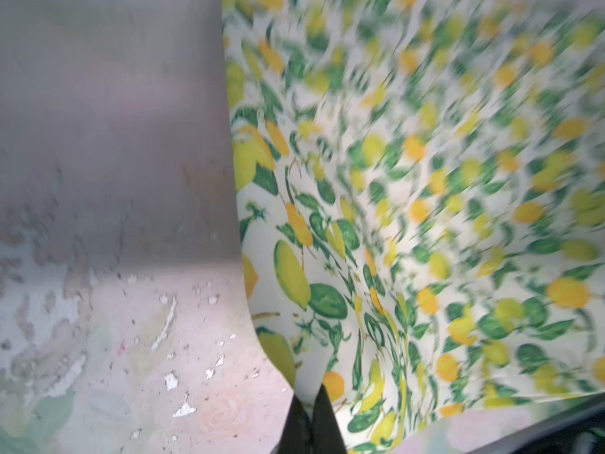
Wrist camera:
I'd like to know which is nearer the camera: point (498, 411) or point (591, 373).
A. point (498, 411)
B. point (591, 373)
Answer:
B
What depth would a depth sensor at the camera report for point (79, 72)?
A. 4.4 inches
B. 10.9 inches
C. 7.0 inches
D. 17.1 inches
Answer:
C
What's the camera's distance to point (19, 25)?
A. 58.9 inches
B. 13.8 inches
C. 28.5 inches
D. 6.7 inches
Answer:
D
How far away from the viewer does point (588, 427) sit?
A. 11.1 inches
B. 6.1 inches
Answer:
A
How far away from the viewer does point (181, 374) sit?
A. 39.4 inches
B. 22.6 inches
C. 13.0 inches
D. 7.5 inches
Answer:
D
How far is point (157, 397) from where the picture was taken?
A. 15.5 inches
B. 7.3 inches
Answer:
B
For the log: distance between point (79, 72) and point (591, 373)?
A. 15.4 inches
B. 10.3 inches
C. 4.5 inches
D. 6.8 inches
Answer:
A
